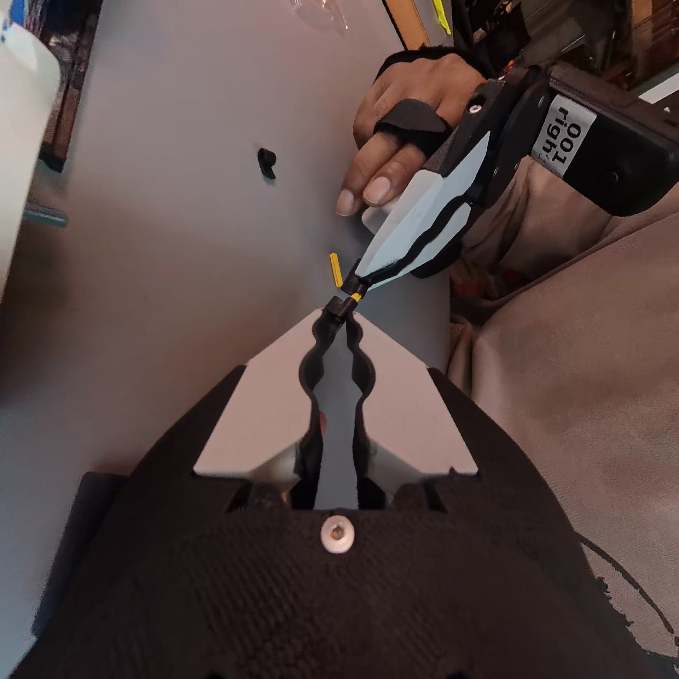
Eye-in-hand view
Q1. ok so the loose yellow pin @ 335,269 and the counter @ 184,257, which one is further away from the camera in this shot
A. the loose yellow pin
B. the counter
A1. A. the loose yellow pin

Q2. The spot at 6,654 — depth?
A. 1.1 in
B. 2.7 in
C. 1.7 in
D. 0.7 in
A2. B. 2.7 in

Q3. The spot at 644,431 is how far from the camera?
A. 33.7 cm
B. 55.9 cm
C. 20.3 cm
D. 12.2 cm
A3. C. 20.3 cm

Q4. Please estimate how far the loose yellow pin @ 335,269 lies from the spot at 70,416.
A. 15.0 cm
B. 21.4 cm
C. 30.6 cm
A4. A. 15.0 cm

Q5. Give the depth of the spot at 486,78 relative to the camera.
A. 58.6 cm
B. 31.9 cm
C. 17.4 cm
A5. C. 17.4 cm

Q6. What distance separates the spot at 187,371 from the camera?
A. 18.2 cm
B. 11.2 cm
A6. B. 11.2 cm

